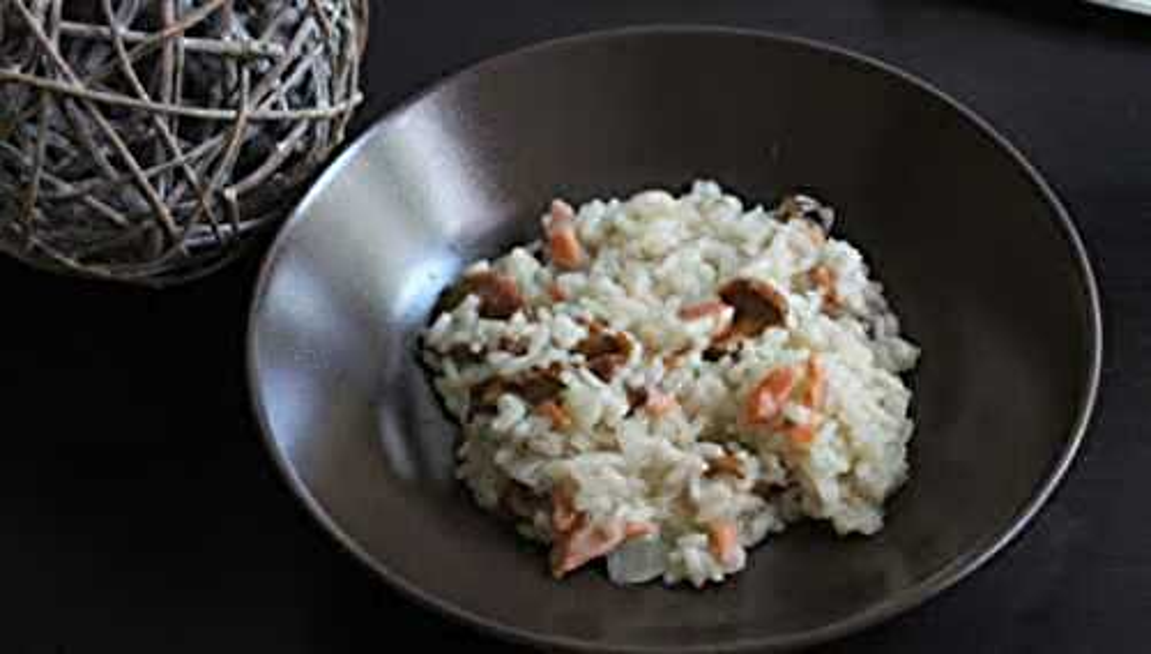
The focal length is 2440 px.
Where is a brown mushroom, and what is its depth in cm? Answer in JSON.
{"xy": [486, 293], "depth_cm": 67.0}
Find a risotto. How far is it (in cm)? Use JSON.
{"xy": [675, 381], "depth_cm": 63.2}
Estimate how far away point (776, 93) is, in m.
0.704
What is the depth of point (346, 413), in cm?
64.2
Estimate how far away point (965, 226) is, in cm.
67.4
